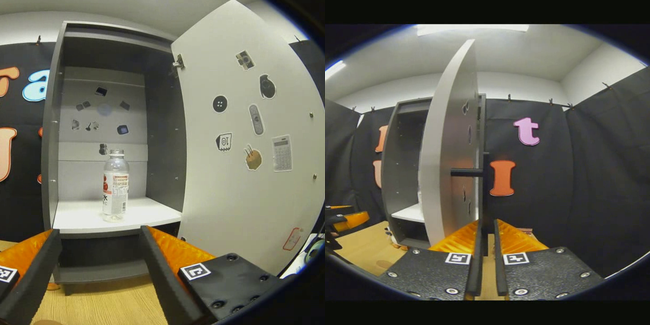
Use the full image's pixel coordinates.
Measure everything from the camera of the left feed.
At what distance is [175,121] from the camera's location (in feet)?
1.718

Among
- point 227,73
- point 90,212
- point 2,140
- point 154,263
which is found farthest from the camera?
point 2,140

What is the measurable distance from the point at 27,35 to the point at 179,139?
125.4 centimetres

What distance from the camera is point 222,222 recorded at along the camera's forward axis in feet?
1.119

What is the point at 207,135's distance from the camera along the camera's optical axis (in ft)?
1.316

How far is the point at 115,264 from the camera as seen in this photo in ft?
1.469

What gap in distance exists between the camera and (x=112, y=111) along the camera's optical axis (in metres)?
0.646

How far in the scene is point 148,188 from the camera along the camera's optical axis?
0.689 meters

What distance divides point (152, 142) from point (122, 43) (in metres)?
0.428

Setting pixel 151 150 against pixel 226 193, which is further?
pixel 151 150

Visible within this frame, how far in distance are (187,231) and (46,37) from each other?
1.419 m

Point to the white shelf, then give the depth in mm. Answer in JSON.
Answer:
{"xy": [83, 217], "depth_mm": 389}

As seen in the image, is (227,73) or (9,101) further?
(9,101)

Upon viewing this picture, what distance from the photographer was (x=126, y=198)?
0.420m

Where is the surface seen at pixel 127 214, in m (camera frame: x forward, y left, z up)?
(0.461, 0.092, -0.171)

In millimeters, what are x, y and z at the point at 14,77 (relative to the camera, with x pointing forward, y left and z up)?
(548, 760, 550)

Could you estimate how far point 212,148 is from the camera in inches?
15.34

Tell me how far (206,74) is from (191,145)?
216 mm
